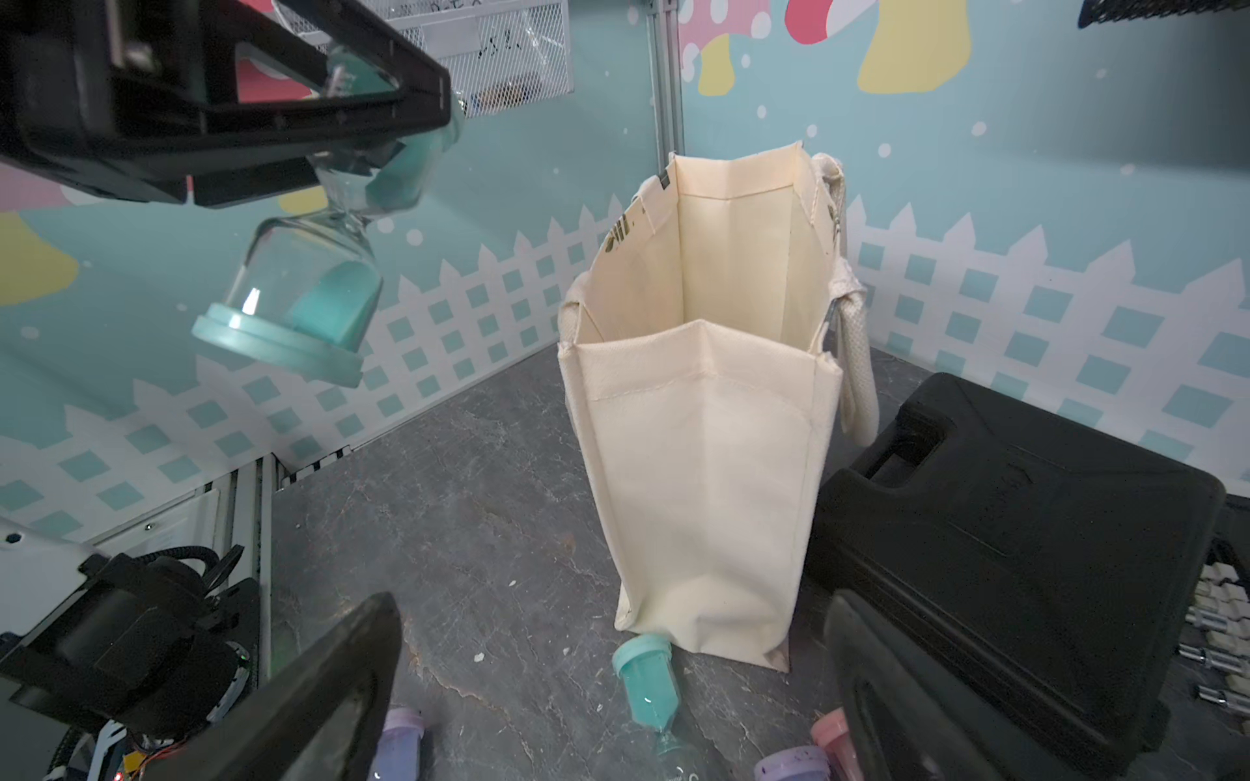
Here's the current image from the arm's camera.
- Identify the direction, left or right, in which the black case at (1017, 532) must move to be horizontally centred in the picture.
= left
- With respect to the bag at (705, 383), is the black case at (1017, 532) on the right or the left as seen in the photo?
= right
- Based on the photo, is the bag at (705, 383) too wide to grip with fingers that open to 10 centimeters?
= Yes.
